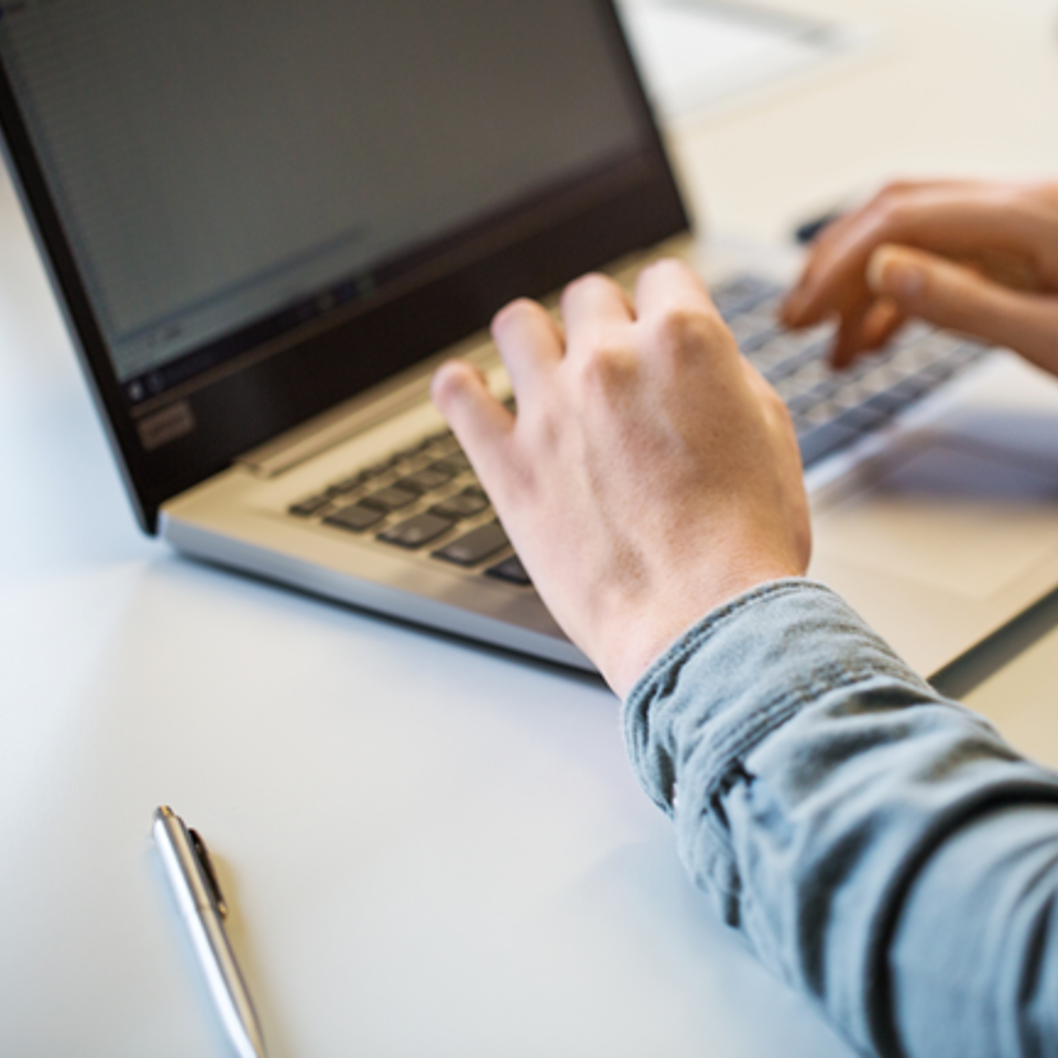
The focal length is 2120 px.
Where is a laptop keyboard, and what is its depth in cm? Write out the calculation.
Position in the image: (789, 361)
Edge pixels: (290, 513), (980, 346)
Size in the image = √((980 − 290)² + (513 − 346)²) = 710 px
True size ≈ 25.5 cm
Distance = focal length × true size ÷ size in the image = 2120 × 25.5 ÷ 710 = 76.1 cm
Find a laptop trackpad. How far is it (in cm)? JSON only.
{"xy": [953, 520], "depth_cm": 72.1}
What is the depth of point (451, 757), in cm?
63.4
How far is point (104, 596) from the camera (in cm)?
70.6
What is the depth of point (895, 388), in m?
0.80
